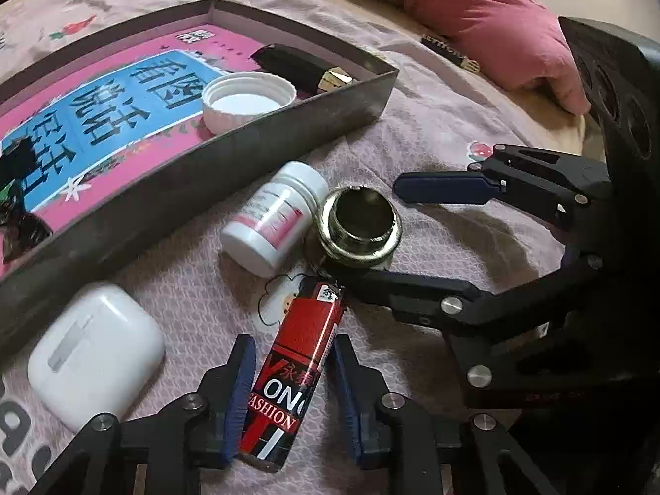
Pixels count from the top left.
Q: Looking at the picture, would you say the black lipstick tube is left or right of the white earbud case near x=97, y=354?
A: right
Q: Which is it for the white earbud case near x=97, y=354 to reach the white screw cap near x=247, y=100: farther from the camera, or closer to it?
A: farther
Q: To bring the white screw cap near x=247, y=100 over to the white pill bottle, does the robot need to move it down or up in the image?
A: down
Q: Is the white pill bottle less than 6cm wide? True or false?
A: true
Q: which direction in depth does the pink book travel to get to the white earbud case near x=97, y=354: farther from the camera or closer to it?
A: closer
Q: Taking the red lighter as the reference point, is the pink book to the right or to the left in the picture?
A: left
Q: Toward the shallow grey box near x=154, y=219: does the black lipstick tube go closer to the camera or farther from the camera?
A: closer
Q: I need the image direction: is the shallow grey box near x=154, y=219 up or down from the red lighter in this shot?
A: up
